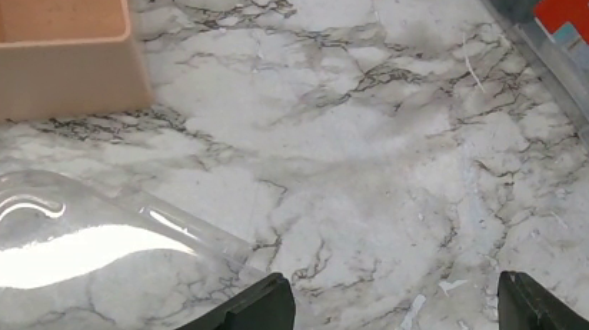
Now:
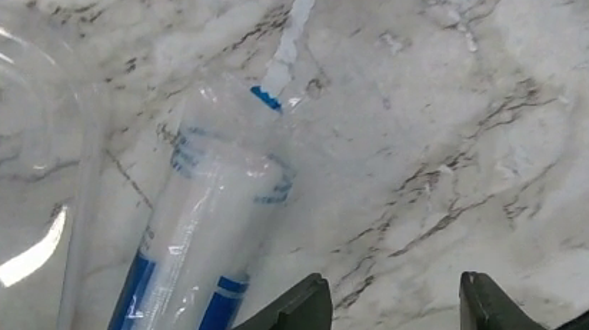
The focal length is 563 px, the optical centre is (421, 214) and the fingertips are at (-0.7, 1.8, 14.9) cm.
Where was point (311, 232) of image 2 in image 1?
out of view
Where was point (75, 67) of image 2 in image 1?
[304, 317]
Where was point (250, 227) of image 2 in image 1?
out of view
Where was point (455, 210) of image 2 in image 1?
out of view
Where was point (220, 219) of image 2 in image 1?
out of view
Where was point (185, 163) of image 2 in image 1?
out of view
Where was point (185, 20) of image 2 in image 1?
[360, 301]
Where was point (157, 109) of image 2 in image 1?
out of view
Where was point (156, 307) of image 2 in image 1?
out of view
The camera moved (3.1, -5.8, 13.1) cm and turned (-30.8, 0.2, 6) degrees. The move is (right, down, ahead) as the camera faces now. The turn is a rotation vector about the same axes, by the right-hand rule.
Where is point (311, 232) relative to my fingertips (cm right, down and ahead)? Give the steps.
In image 1: out of view, so can't triangulate
Depth by eye ≈ 20.2 cm
Right of the camera = (x − centre x) × depth ÷ focal length = (311 − 421) × 20.2 ÷ 563 = -3.9 cm
Down from the camera = (y − centre y) × depth ÷ focal length = (232 − 214) × 20.2 ÷ 563 = 0.6 cm
Offset = (right, down, depth) − fingertips = (-3.9, 0.6, 20.2) − (-0.7, 1.8, 14.9) = (-3.2, -1.2, 5.3) cm
Between the fingers? no
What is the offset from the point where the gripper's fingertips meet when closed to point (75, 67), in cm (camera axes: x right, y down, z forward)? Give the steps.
In image 1: (304, 317)
Lens distortion: small
With the camera's turn undone = (304, 317) rotated by (30.8, -0.2, -6) degrees = (292, 18)
Disparity in x = 292 − 75 = 217 px
Pixels from centre = 292 − 421 = -129 px
Depth = (focal length × move right − pixels from centre × move ahead) ÷ disparity = (563 × 3.1 − (-129) × 13.1) ÷ 217 = (1745.3 − (-1689.9)) ÷ 217 = 3435.2 ÷ 217 = 15.8 cm
Right of the camera = (x − centre x) × depth ÷ focal length = (75 − 421) × 15.8 ÷ 563 = -9.7 cm
Down from the camera = (y − centre y) × depth ÷ focal length = (67 − 214) × 15.8 ÷ 563 = -4.1 cm
Offset = (right, down, depth) − fingertips = (-9.7, -4.1, 15.8) − (-0.7, 1.8, 14.9) = (-9.0, -5.9, 0.9) cm
Between the fingers? no
